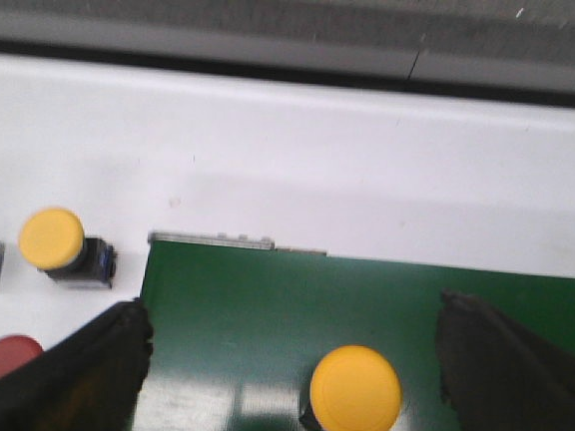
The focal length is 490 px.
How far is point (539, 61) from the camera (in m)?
0.369
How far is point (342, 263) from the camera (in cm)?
29.7
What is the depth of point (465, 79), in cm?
41.1
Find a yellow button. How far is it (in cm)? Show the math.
Position in the image: (354, 391)
Opposite edges: (310, 394), (401, 394)
Size in the image = 401 − 310 = 91 px
Actual size ≈ 3.7 cm
Distance from the camera = focal length × actual size / size in the image = 490 × 3.7 / 91 = 19.9 cm
